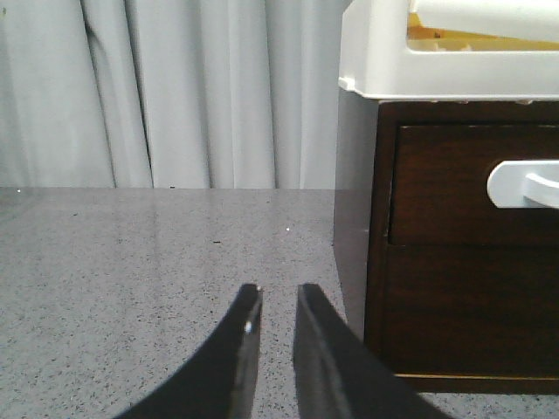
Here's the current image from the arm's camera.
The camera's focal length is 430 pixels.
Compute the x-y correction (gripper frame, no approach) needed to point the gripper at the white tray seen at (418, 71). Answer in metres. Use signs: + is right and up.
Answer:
0.08, 0.05
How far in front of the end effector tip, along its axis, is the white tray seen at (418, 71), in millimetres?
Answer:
163
